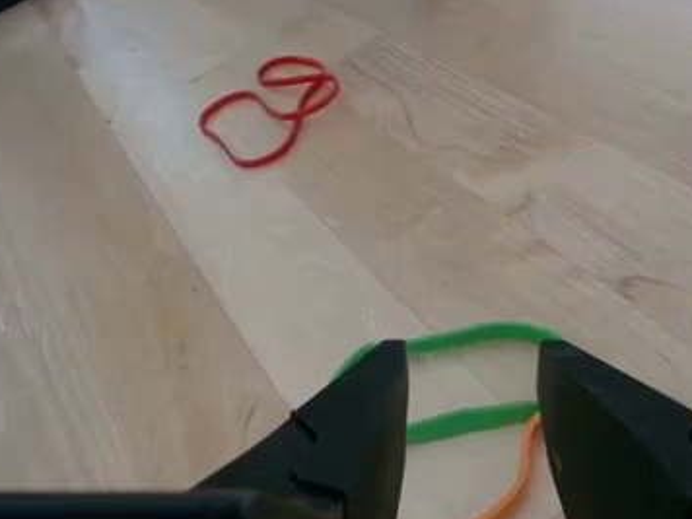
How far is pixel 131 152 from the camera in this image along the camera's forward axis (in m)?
0.325

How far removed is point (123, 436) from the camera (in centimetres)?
20.4

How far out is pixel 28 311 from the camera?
0.265 m

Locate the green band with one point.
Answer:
(463, 337)

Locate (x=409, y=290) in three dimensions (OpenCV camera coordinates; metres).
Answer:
(0.021, 0.010, 0.203)

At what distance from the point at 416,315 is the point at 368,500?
129mm

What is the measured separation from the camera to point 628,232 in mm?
188

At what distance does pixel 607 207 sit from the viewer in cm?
19.8

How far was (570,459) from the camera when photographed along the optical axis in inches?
3.40

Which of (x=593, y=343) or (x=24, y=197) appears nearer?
(x=593, y=343)

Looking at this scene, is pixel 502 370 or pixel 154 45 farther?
pixel 154 45

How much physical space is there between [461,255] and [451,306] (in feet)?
0.067

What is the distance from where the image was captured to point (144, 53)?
0.406 m

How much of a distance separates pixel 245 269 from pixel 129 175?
0.108m

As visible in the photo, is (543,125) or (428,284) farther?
(543,125)

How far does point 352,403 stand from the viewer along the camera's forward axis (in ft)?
0.260

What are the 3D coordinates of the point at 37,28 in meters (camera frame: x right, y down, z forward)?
(-0.237, -0.180, 0.510)

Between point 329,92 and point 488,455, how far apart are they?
0.650 ft
